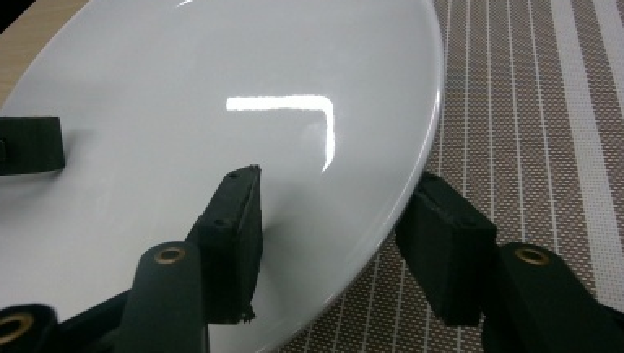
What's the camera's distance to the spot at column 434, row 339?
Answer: 15.2cm.
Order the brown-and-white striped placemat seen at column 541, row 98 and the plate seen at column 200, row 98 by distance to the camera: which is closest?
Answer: That's the plate.
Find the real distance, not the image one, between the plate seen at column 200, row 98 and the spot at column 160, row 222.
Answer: Around 5.7cm, point to point.
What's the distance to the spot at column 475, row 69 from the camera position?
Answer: Roughly 22.5cm.
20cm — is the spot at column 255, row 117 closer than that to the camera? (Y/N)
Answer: Y.
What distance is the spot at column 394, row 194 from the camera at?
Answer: Somewhere near 8.5cm.
